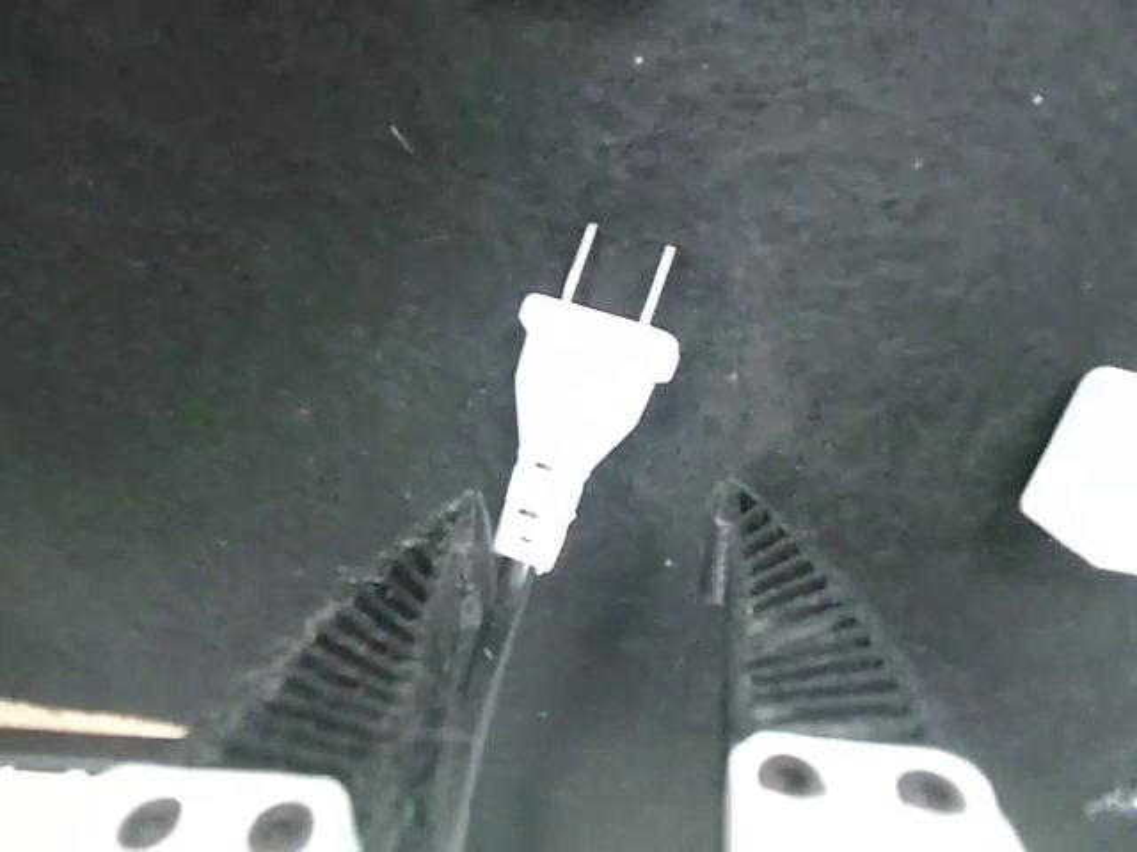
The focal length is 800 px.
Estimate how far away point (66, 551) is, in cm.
14.7
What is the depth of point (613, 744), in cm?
16.7
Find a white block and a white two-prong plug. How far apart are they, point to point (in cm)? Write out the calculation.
White block: at (1088, 473), depth: about 13.8 cm
White two-prong plug: at (583, 400), depth: about 12.8 cm
Difference in the image plane: about 8.7 cm
Depth difference = 13.8 - 12.8 = 1.0 cm
Straight-line distance = sqrt(difference in the image plane^2 + depth difference^2) = sqrt(8.7^2 + 1.0^2) = 8.8 cm
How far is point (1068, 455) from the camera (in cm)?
14.2
